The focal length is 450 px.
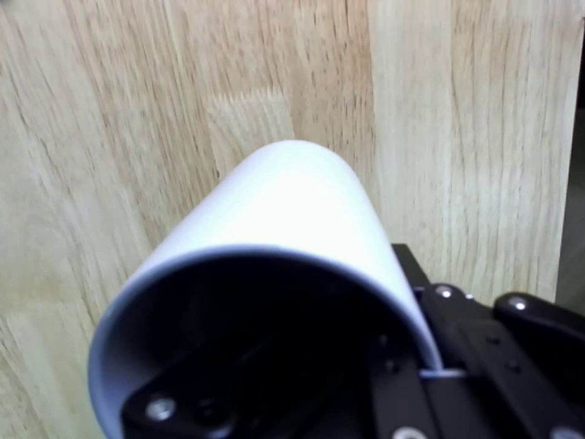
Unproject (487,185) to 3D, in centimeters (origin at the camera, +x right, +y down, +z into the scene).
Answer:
(13.6, -2.4, 30.8)

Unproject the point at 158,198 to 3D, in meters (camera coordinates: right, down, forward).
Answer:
(-0.083, -0.013, 0.281)

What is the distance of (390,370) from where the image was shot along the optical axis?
0.09 m

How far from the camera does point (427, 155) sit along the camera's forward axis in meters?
0.29

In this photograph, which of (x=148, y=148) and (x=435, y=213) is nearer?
(x=148, y=148)

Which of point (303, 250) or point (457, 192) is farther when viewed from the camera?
point (457, 192)

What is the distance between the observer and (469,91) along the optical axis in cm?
28.2

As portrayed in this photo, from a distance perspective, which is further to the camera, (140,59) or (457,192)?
(457,192)

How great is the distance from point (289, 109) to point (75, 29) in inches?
4.86

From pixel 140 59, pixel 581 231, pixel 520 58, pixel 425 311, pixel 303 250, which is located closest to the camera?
pixel 303 250

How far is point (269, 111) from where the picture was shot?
0.889 ft

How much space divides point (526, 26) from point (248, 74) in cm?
17.3

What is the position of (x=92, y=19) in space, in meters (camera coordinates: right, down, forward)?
(-0.107, -0.107, 0.242)

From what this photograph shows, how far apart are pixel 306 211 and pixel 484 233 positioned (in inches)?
9.90

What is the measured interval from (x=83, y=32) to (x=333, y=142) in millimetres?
153

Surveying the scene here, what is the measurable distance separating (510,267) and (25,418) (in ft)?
1.23

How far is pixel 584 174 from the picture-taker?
111.2cm

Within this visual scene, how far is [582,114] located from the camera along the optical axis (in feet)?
3.45

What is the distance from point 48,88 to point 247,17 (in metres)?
0.12

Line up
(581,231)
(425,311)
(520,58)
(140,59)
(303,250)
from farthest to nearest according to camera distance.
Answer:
(581,231) > (520,58) > (140,59) > (425,311) > (303,250)

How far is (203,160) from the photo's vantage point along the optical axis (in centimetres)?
27.6

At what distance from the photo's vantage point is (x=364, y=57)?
26.7 cm

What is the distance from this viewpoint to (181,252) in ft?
0.30
